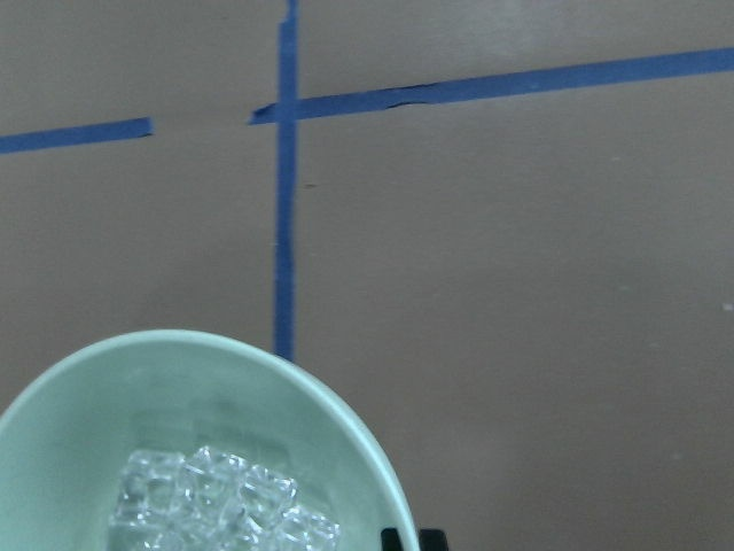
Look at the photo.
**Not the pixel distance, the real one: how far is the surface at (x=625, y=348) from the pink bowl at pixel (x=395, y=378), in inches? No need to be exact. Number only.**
Not in this picture

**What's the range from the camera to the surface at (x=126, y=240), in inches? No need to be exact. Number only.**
10

